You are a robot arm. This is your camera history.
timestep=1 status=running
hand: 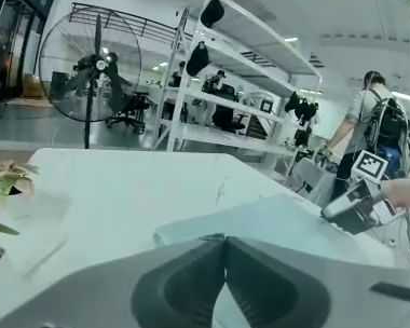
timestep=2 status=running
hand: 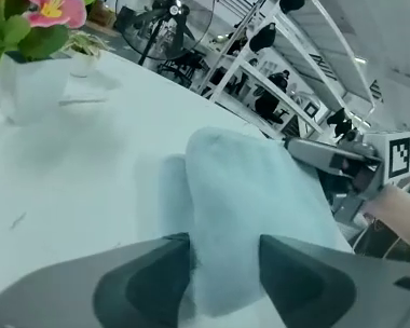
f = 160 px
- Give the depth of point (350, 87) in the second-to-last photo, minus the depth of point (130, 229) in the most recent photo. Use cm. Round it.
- 329 centimeters
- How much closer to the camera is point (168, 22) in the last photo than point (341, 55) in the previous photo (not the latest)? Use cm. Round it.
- 135 centimeters
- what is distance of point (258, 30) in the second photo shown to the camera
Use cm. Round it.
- 95 centimeters
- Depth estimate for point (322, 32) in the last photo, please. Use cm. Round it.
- 111 centimeters
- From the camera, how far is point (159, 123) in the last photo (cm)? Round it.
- 27 centimeters
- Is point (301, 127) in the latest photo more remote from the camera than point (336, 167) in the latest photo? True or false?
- true
